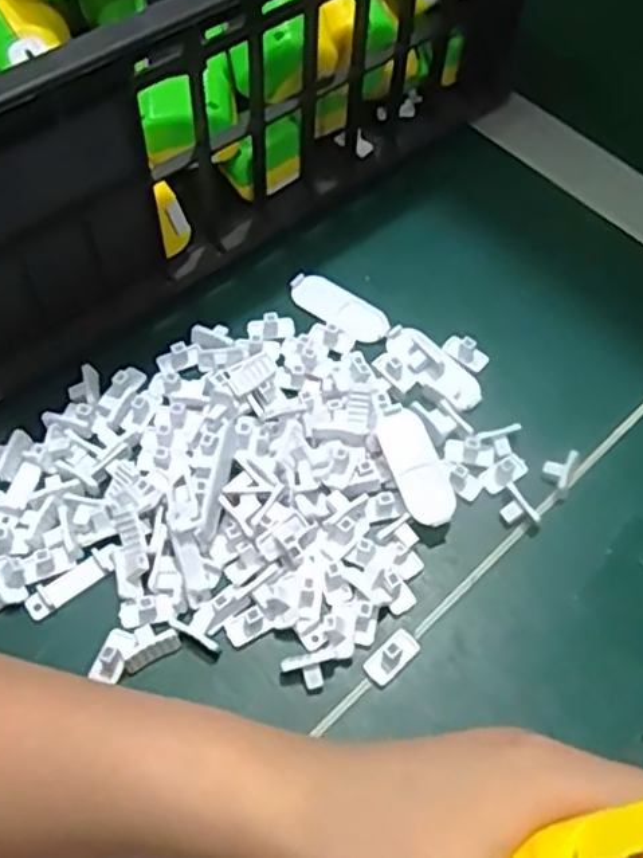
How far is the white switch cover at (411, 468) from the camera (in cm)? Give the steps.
Opposite edges: (391, 413), (441, 526)
Physical size ≈ 4.9 cm
Size in the image = sqrt((441 - 391)^2 + (526 - 413)^2) = 124 px
Focal length ≈ 820 px
Depth = focal length * physical size / size in the image = 820 * 4.9 / 124 = 32.4 cm
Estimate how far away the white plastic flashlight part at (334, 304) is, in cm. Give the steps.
Opposite edges: (293, 280), (386, 336)
Physical size ≈ 5.0 cm
Size in the image = sqrt((386 - 293)^2 + (336 - 280)^2) = 109 px
Depth = focal length * physical size / size in the image = 820 * 5.0 / 109 = 37.6 cm
